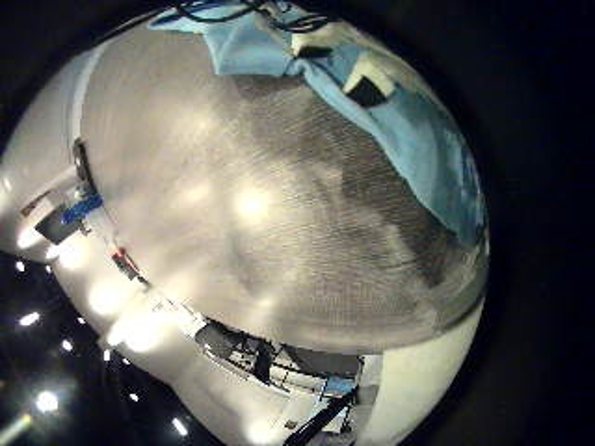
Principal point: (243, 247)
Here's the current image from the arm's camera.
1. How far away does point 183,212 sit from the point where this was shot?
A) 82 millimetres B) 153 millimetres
B
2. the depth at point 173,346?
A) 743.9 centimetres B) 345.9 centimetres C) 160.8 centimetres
B
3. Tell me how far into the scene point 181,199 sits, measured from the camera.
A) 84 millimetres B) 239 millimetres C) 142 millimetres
C
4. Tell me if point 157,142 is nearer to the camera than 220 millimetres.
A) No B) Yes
B
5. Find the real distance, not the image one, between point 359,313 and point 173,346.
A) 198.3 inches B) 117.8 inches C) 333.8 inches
A
